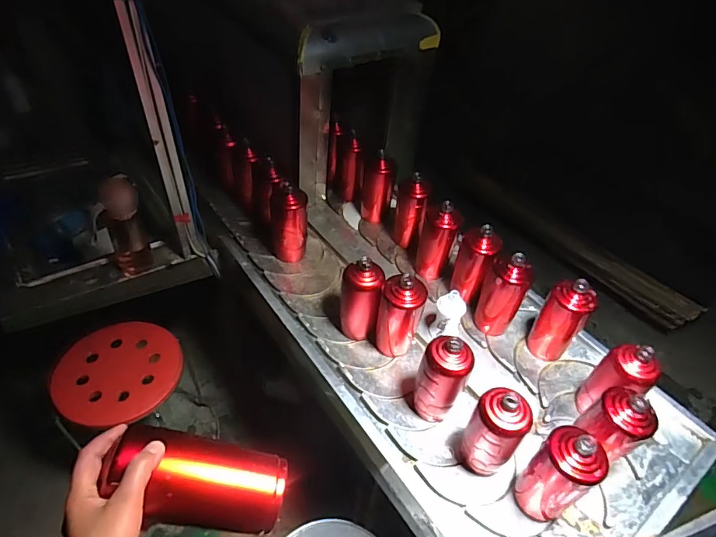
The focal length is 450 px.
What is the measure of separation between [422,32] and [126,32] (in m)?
0.715

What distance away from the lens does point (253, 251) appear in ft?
3.625

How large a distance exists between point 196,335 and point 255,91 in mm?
819

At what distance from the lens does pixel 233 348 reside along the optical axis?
5.214ft

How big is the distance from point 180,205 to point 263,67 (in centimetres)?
54.4

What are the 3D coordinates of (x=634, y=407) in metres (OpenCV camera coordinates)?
(0.412, 0.208, 0.676)

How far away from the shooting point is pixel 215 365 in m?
1.582

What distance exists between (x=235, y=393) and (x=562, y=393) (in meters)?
1.119

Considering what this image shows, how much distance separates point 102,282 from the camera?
3.403 feet

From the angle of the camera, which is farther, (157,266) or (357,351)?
(157,266)

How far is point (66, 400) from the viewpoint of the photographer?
108.5 cm

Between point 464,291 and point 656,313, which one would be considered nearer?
point 464,291

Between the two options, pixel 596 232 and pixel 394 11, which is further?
pixel 596 232

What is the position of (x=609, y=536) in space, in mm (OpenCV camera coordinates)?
(398, 425, 718)

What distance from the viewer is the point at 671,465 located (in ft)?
2.660

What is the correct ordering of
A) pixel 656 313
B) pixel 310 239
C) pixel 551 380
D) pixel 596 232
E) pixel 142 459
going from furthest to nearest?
pixel 596 232, pixel 656 313, pixel 310 239, pixel 551 380, pixel 142 459

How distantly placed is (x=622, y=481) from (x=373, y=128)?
36.86 inches

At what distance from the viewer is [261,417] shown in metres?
1.619

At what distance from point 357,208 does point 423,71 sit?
40.6cm

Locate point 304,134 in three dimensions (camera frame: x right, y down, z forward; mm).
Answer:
(-127, -319, 1078)

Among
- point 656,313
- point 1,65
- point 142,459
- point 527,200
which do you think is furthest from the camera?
point 527,200

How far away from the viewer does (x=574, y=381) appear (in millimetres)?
920

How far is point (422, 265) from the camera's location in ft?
3.605
